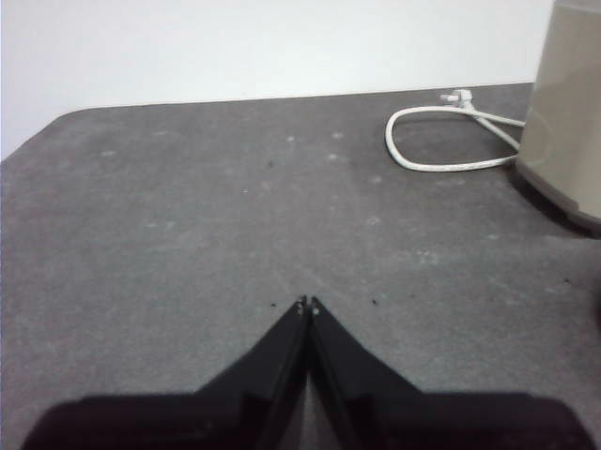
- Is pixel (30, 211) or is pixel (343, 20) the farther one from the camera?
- pixel (343, 20)
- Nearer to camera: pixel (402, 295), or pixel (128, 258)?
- pixel (402, 295)
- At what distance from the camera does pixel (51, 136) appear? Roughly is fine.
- about 24 inches
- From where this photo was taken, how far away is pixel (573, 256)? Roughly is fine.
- about 13 inches
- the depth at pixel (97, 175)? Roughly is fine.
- about 20 inches
